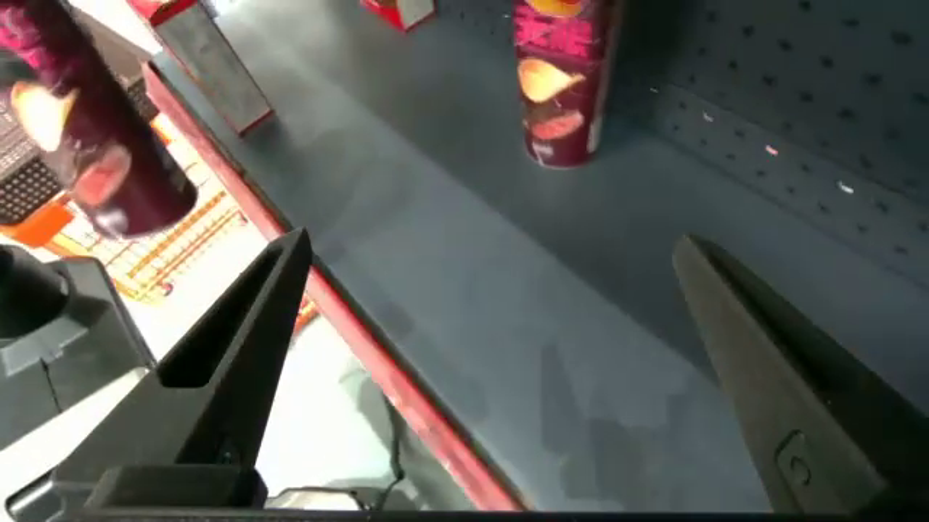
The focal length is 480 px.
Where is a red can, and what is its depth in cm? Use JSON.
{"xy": [566, 28], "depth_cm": 30.9}
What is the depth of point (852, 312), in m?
0.32
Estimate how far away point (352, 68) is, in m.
0.54
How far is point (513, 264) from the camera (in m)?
0.38
